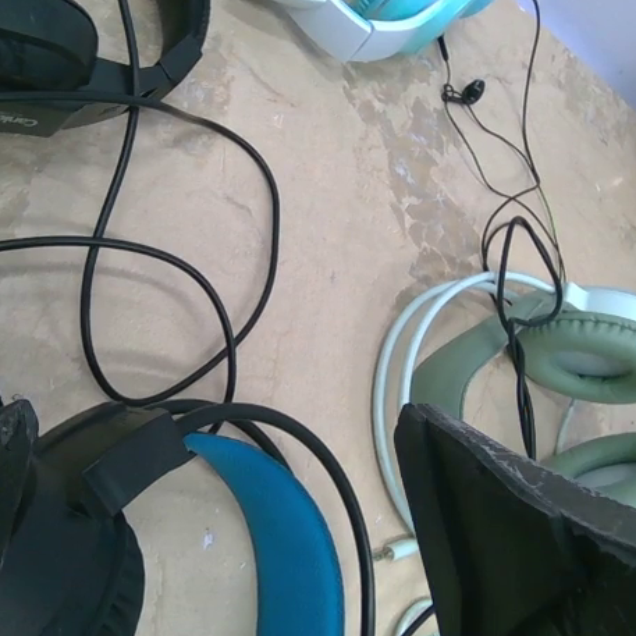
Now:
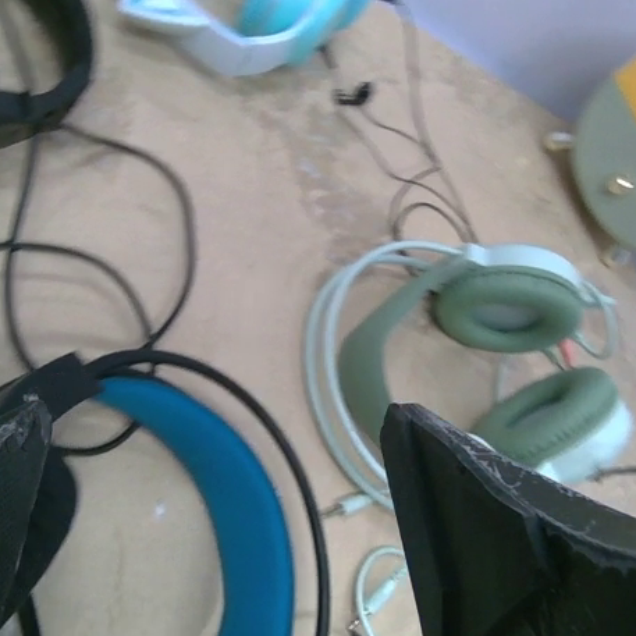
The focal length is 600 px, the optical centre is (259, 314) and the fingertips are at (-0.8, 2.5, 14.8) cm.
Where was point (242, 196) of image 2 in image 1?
[333, 197]
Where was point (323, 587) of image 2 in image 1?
[367, 635]
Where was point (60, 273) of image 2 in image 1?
[135, 270]
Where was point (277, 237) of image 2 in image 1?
[363, 246]
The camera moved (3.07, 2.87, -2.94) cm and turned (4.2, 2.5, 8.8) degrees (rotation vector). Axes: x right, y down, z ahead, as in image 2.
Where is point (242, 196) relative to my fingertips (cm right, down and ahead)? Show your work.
Match in image 1: (333, 197)
Lens distortion: small
Corrected for the turn = (333, 197) rotated by (-4.2, -2.5, -8.8) degrees = (291, 235)
Disparity in x = 291 - 242 = 49 px
Pixels from centre = 291 - 259 = 32 px
Depth = (focal length * move right - pixels from centre * move ahead) / disparity = (600 * 3.07 - 32 * (-2.94)) / 49 = (1842 - (-94.08)) / 49 = 1936.08 / 49 = 39.5 cm
Right of the camera = (x - centre x) * depth / focal length = (242 - 259) * 39.5 / 600 = -1.1 cm
Down from the camera = (y - centre y) * depth / focal length = (196 - 314) * 39.5 / 600 = -7.8 cm
Offset = (right, down, depth) - fingertips = (-1.1, -7.8, 39.5) - (-0.8, 2.5, 14.8) = (-0.3, -10.3, 24.7) cm
If I closed now, would that point be between the fingertips? no
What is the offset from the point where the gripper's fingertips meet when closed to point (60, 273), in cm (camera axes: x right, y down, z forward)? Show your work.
Match in image 1: (135, 270)
Lens distortion: small
Corrected for the turn = (135, 270) rotated by (-4.2, -2.5, -8.8) degrees = (106, 335)
Disparity in y = 335 - 273 = 62 px
Pixels from centre = 335 - 314 = 21 px
Depth = (focal length * move down - pixels from centre * move ahead) / disparity = (600 * 2.87 - 21 * (-2.94)) / 62 = (1722 - (-61.74)) / 62 = 1783.74 / 62 = 28.8 cm
Right of the camera = (x - centre x) * depth / focal length = (60 - 259) * 28.8 / 600 = -9.6 cm
Down from the camera = (y - centre y) * depth / focal length = (273 - 314) * 28.8 / 600 = -2.0 cm
Offset = (right, down, depth) - fingertips = (-9.6, -2.0, 28.8) - (-0.8, 2.5, 14.8) = (-8.8, -4.5, 14.0) cm
If I closed now, would that point be between the fingertips? no
